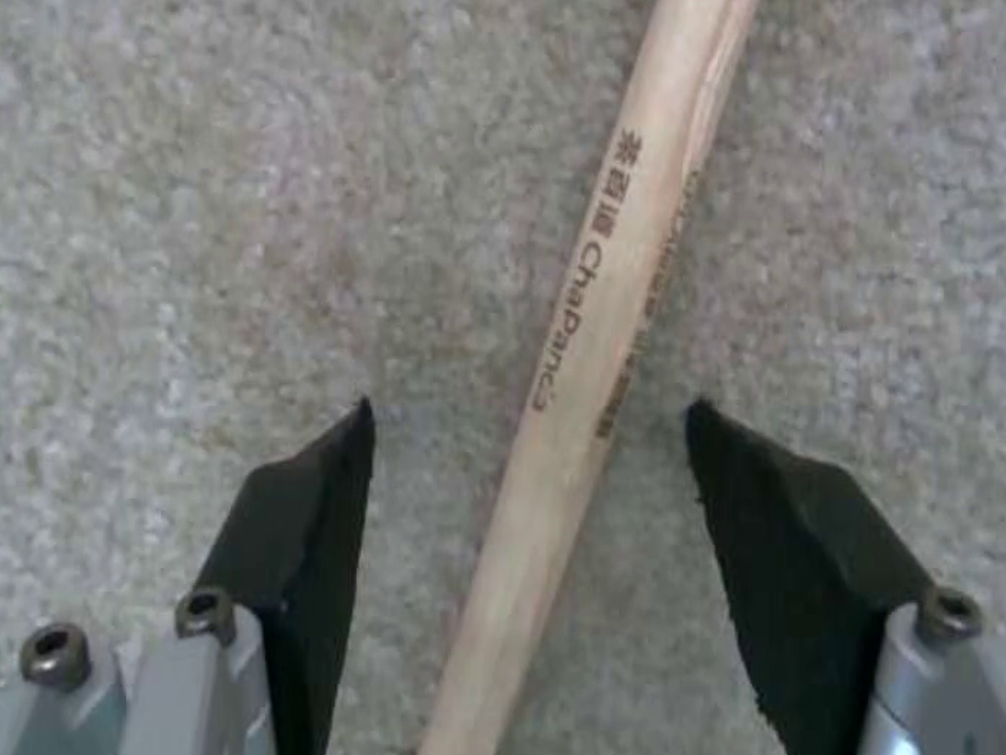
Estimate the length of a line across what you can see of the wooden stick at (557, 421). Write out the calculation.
True span: about 1.6 cm
Edges: (522, 409), (610, 439)
Apparent span = sqrt((610 - 522)^2 + (439 - 409)^2) = 93 px
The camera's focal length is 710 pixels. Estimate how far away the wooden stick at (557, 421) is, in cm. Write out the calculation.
Distance from the camera = focal length * true span / apparent span = 710 * 1.6 / 93 = 12.2 cm
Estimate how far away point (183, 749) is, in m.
0.065
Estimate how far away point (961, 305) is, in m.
0.120
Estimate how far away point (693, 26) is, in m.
0.108
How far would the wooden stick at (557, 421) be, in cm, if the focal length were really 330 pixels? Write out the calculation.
Distance from the camera = focal length * true span / apparent span = 330 * 1.6 / 93 = 5.7 cm
